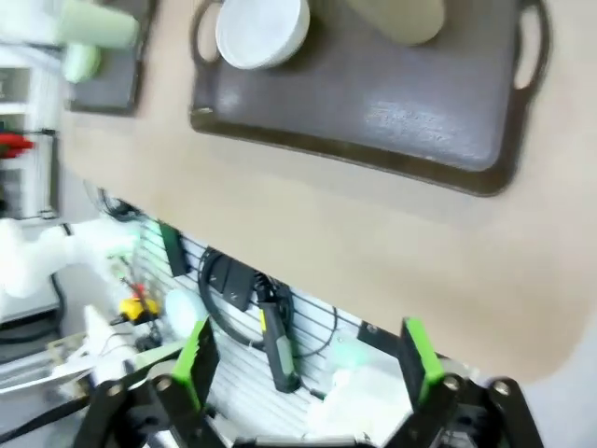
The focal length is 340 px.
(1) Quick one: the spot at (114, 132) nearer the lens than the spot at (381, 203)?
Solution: no
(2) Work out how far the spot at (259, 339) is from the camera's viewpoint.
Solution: Looks like 65.3 cm.
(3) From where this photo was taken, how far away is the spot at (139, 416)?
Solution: The camera is 8.6 cm from the spot at (139, 416).
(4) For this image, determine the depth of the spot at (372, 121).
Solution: It's 31.4 cm away.
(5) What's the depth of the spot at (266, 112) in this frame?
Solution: Depth: 37.8 cm.
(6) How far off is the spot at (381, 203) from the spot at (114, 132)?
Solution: Roughly 54.9 cm.
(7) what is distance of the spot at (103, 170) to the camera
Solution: About 63.1 cm from the camera.
